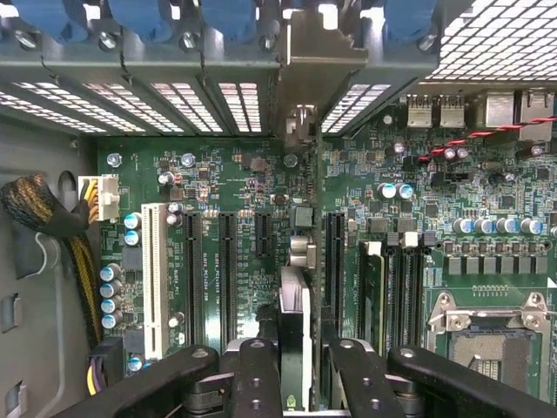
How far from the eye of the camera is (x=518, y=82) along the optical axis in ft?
0.527

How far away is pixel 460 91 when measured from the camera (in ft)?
0.558

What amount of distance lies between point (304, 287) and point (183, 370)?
0.054 meters

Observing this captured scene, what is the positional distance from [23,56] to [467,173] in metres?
0.197

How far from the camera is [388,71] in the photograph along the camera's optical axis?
3.64 inches

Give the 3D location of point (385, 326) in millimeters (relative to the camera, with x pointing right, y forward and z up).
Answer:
(64, 201, -66)

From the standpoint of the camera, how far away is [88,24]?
0.265 feet

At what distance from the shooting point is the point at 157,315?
18.7 centimetres

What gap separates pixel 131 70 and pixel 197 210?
11.2cm

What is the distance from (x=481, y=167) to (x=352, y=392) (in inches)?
6.75

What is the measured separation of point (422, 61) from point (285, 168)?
114mm

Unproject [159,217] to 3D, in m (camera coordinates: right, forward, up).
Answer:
(-0.064, 0.185, -0.002)

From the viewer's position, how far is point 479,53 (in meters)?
0.129

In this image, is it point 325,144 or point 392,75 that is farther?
point 325,144

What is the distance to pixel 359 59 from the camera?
3.37 inches

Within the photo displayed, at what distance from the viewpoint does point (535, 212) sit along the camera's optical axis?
0.201m

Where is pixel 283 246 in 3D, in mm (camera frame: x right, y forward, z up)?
(3, 199, -19)

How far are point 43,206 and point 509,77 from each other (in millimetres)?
207

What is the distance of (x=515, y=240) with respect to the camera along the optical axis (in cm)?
20.2

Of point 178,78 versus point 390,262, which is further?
point 390,262
